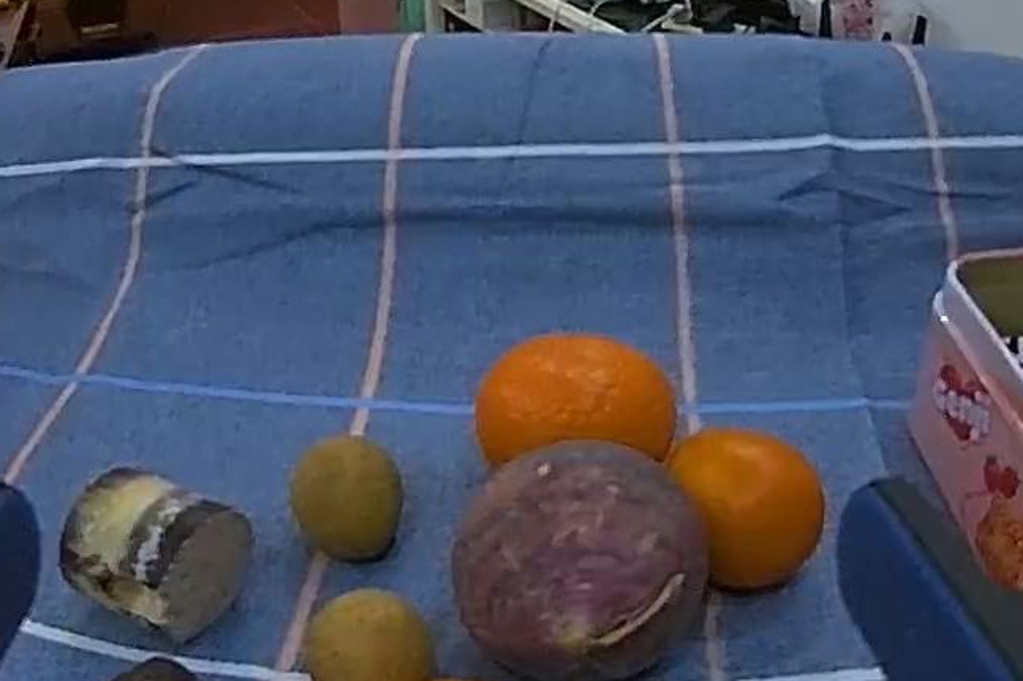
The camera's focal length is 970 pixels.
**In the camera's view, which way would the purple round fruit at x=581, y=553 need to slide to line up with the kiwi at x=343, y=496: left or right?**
Left

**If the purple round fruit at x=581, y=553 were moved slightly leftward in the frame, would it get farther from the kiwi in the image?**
No

